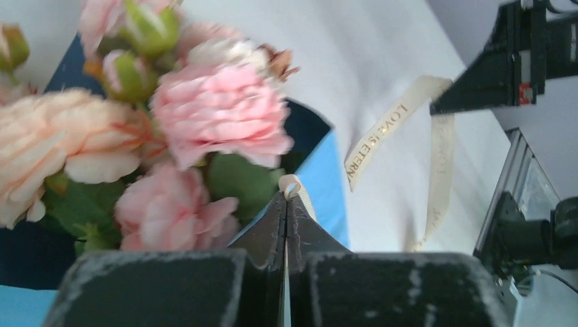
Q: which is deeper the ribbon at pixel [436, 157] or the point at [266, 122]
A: the ribbon at pixel [436, 157]
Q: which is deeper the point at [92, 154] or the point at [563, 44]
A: the point at [563, 44]
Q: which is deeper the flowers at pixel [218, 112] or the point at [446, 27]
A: the point at [446, 27]
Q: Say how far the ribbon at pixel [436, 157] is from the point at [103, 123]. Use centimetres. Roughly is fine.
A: 34 centimetres
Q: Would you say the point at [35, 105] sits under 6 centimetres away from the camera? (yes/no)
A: no
